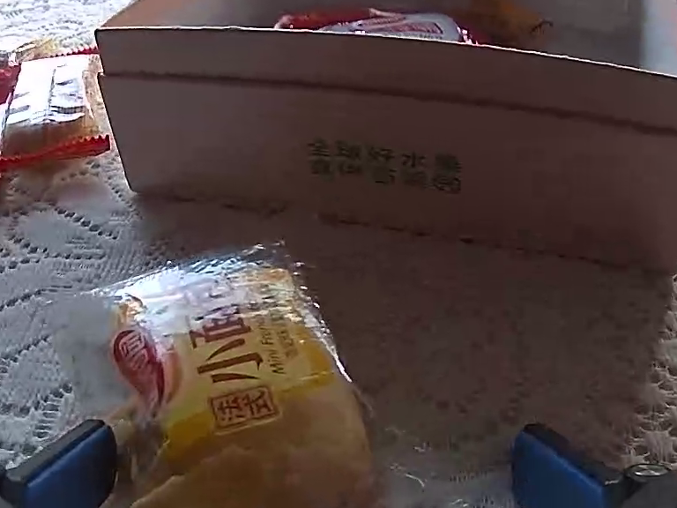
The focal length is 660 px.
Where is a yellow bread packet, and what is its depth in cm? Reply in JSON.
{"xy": [252, 438], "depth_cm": 12.5}
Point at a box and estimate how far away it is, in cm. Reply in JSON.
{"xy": [585, 144], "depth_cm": 17.3}
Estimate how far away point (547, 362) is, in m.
0.17
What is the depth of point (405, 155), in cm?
19.6
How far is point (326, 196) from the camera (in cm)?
21.6
